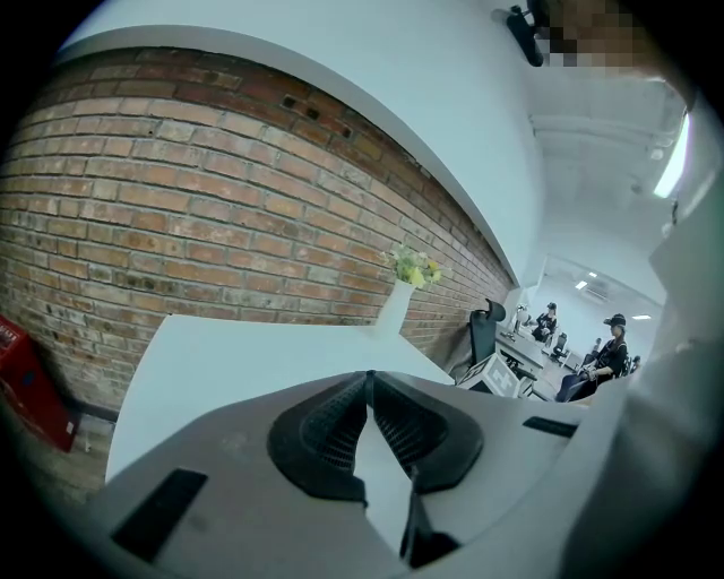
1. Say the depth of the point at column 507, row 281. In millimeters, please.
Close to 1951mm.
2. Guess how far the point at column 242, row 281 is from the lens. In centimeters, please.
43.9cm, roughly.
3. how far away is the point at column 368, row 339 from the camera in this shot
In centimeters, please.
It's about 59.6cm away.
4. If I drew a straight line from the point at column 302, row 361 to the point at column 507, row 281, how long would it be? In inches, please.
I get 103.6in.
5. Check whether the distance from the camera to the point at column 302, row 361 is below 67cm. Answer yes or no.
Yes
